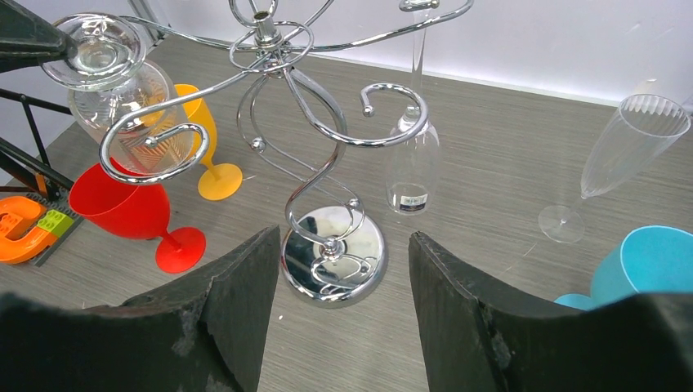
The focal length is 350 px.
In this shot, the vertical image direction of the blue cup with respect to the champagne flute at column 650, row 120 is down.
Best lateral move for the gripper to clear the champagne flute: left.
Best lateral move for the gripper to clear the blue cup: left.
